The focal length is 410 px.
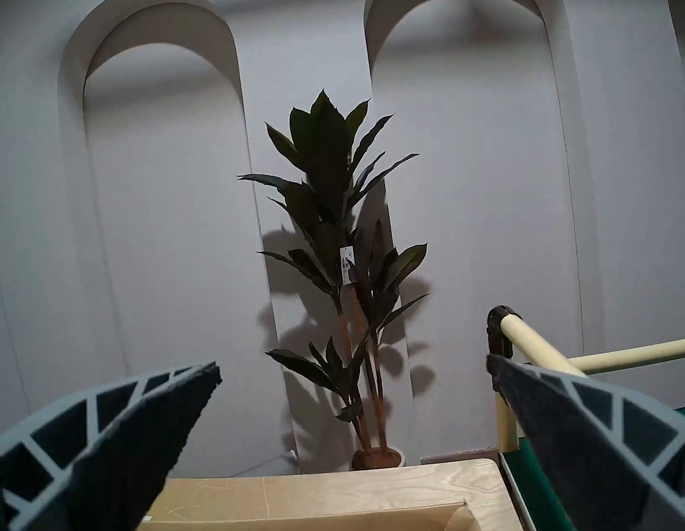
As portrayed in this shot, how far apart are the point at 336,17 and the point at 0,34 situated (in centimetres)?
176.2

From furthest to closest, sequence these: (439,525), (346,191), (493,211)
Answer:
(493,211)
(346,191)
(439,525)

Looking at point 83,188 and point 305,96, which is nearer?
point 305,96

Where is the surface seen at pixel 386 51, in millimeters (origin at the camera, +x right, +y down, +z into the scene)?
(192, -968, 1769)

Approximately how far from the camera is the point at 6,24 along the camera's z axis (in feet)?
5.70

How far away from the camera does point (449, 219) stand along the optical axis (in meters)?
1.83

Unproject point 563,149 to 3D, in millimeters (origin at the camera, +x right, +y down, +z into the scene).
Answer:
(1010, -532, 1753)

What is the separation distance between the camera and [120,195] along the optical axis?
1.94m

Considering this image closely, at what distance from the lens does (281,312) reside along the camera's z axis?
5.689ft

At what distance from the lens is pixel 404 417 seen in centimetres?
172.7

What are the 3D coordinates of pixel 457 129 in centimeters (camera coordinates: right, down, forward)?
(52.0, -61.3, 178.1)

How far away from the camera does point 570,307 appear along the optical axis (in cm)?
182.9

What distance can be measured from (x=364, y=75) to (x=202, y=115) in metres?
0.79

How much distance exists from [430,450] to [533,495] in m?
1.62

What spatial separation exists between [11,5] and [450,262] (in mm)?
2578

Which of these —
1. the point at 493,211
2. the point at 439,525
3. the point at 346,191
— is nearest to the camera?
the point at 439,525

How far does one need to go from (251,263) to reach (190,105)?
79.5 centimetres

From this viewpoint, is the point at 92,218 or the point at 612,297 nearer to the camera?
the point at 612,297

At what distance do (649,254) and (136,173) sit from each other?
237.2cm

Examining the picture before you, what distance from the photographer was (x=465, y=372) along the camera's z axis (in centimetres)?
190.6

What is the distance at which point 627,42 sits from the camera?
149.8 centimetres

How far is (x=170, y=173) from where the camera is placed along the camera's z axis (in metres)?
1.91
